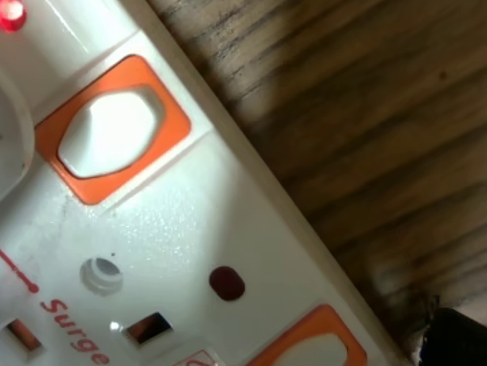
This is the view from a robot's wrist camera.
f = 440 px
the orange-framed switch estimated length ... 0.02 m
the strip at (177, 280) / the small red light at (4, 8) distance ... 0.05 m
